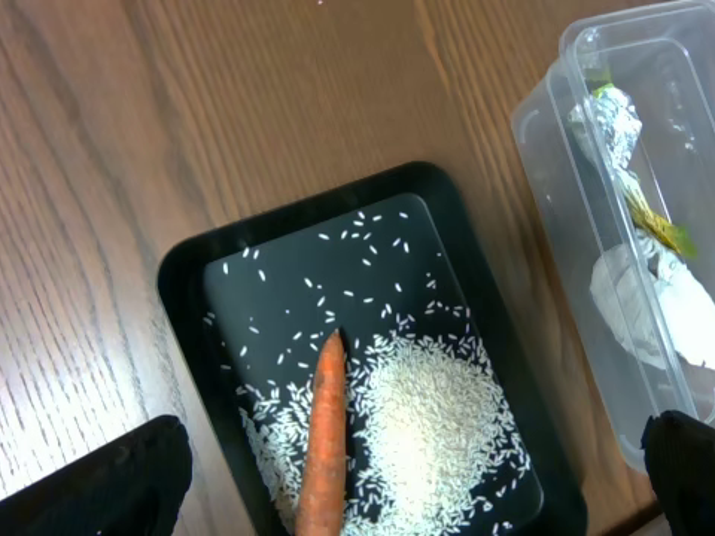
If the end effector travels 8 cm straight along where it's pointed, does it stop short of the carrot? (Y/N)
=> Y
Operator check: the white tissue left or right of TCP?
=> Hmm, right.
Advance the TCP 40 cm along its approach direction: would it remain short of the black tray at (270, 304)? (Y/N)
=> N
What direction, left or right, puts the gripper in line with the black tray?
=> It's left for the black tray.
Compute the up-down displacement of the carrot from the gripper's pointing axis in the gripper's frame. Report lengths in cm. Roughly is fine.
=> It's 18 cm down.
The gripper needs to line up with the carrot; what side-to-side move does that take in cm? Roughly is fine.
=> Should be 5 cm to the left.
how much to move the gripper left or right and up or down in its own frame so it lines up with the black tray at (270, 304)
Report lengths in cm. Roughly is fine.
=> It's 9 cm to the left and 8 cm down.
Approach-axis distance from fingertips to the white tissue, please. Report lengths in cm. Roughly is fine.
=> It's 21 cm.
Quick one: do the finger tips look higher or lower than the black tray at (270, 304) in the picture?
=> In the picture, the finger tips appear lower than the black tray at (270, 304).
